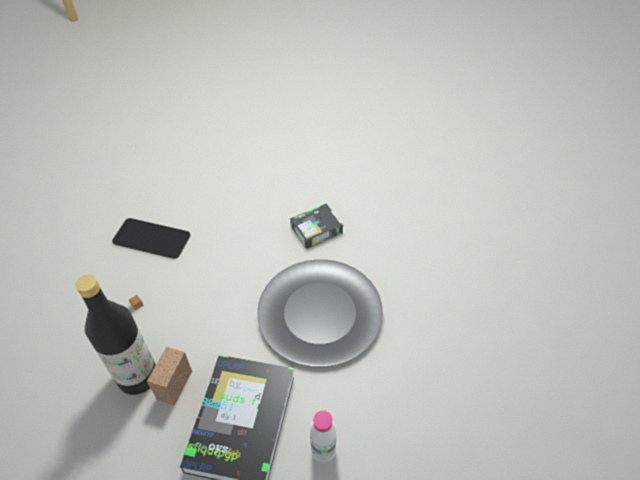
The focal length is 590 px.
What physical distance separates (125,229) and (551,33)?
1371mm

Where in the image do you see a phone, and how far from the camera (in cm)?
[151, 238], 129.6 cm

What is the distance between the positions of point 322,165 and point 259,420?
26.15 inches

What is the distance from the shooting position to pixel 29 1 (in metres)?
1.951

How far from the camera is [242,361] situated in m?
1.082

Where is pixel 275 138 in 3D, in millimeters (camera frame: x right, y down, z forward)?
(-113, -259, 1510)

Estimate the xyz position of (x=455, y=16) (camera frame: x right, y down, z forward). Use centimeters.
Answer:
(42.6, -70.3, 186.3)

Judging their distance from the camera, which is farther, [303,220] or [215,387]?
[303,220]

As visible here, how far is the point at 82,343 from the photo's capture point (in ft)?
3.750

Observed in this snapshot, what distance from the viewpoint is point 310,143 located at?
4.910 ft

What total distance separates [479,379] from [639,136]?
839 millimetres

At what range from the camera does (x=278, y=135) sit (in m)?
1.517

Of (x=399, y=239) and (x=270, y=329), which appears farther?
(x=399, y=239)

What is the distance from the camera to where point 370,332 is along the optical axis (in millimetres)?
1136

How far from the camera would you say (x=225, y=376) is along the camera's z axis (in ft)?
3.488

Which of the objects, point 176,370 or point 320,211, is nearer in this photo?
point 176,370

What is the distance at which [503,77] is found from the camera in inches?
65.37

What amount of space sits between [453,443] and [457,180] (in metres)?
0.637
